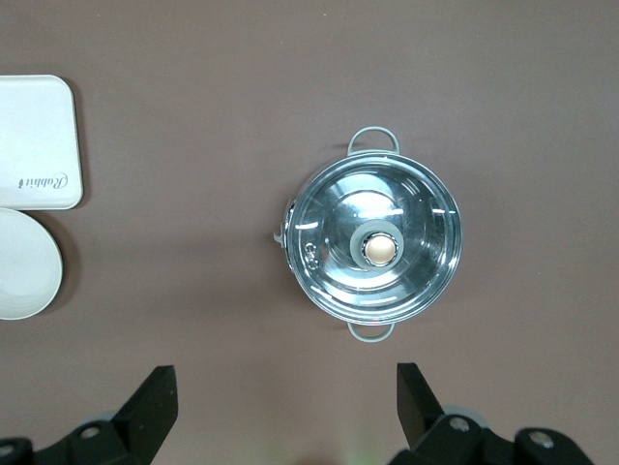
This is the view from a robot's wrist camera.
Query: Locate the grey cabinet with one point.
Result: Grey cabinet not visible
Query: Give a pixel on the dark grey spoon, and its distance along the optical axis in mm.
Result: Can't see any dark grey spoon
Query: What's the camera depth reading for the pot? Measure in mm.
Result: 475 mm
